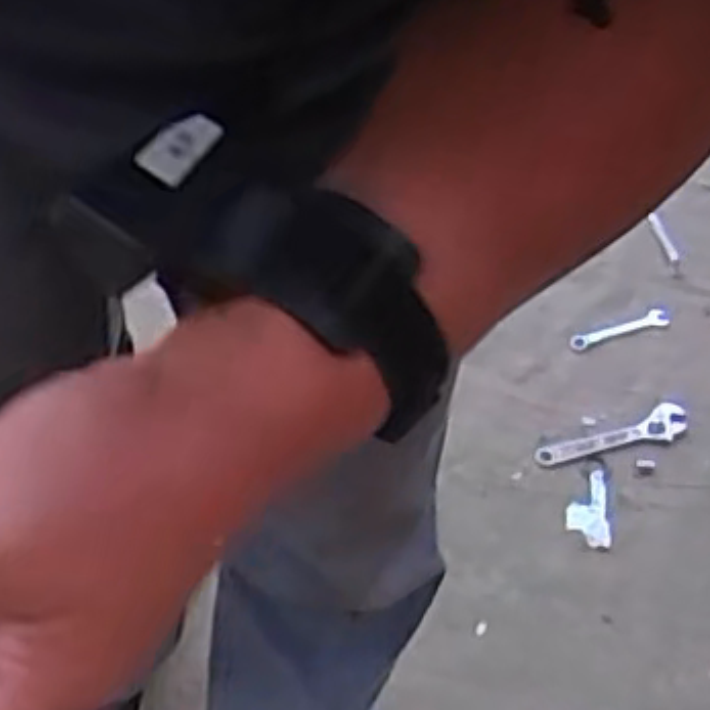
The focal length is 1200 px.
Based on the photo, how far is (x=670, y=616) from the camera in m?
1.191

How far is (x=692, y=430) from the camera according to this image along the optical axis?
1347mm

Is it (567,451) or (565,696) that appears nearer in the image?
(565,696)

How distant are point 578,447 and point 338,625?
0.580 metres

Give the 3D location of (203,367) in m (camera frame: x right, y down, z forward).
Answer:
(-0.038, 0.003, 0.313)

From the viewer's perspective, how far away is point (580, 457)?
1334 mm

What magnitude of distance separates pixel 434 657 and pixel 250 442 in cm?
89.3

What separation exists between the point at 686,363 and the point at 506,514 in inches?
12.60

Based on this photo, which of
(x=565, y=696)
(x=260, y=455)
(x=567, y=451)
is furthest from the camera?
(x=567, y=451)

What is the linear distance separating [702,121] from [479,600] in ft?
2.969

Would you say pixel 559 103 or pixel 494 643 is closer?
pixel 559 103

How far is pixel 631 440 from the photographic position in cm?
134.4

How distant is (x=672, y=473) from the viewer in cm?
131.5

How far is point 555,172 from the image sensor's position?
32.9cm

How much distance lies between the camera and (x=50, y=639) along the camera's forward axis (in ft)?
0.939

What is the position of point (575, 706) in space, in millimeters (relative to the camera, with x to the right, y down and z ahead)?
(211, 337, 1115)

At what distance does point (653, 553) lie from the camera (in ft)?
4.108

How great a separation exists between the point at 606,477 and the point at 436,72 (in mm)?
1029

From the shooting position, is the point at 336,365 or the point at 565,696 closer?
the point at 336,365

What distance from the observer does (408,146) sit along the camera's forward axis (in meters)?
0.337

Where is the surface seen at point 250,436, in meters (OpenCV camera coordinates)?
(-0.026, 0.021, 0.307)

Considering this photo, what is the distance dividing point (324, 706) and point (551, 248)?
1.939 ft

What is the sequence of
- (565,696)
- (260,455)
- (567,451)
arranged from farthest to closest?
1. (567,451)
2. (565,696)
3. (260,455)
